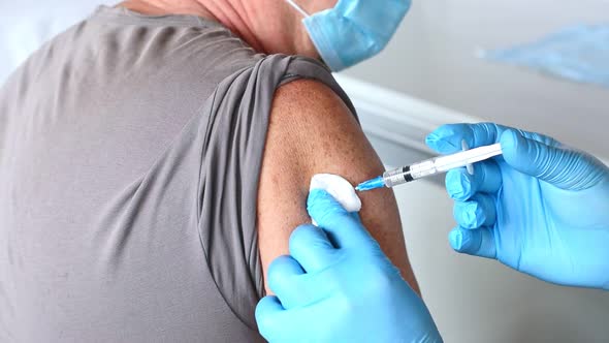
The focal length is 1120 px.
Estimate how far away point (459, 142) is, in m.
0.931
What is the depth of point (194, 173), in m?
0.864
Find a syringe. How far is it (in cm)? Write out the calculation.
Pixel: (430, 167)
Edge pixels: (355, 188), (501, 148)
Apparent size = √((501 - 355)² + (188 - 148)²) = 151 px
True size ≈ 12.0 cm
Distance from the camera = focal length × true size / apparent size = 1120 × 12.0 / 151 = 89.0 cm
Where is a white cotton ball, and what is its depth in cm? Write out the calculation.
Pixel: (338, 190)
Edge pixels: (314, 176), (360, 206)
Apparent size = √((360 - 314)² + (206 - 176)²) = 55 px
True size ≈ 4.3 cm
Distance from the camera = focal length × true size / apparent size = 1120 × 4.3 / 55 = 87.6 cm
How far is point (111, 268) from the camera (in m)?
0.894
